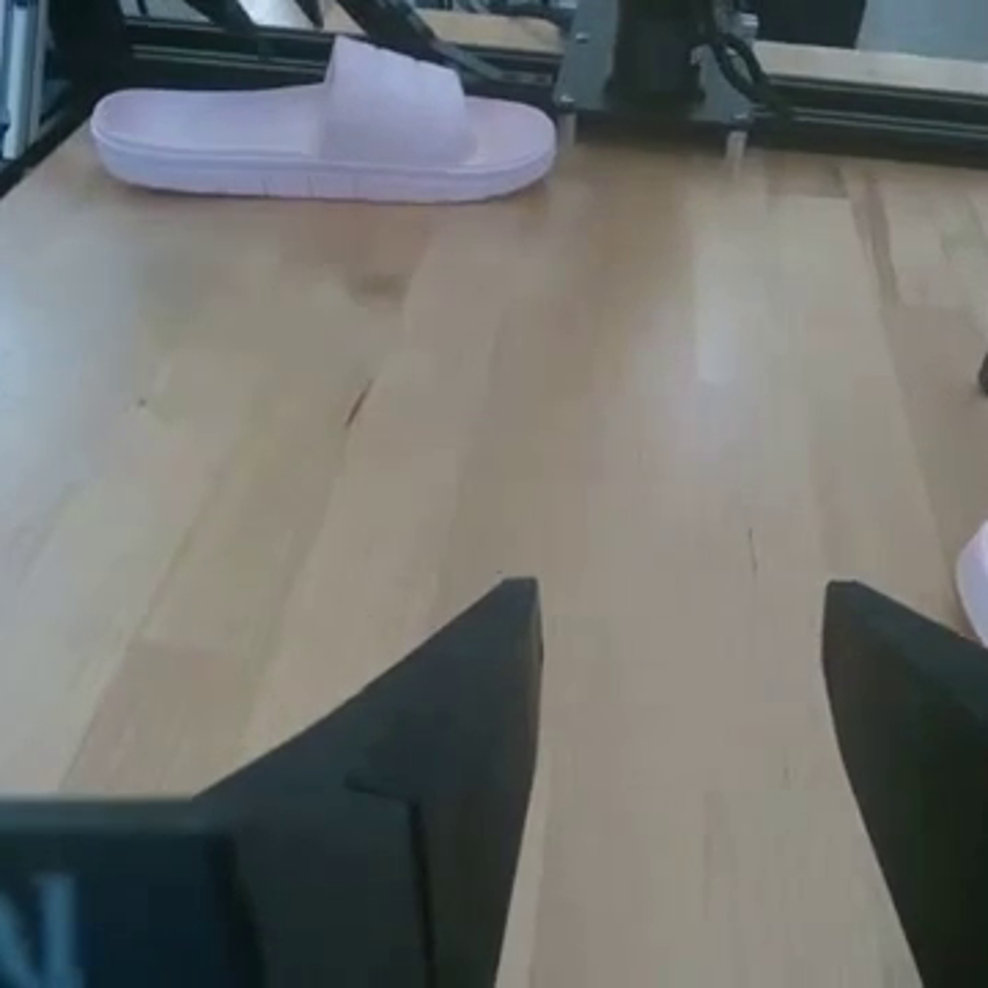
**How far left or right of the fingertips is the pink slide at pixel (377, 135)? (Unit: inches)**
4.8 in left.

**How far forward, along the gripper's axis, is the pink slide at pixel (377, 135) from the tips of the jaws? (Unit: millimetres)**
408 mm.

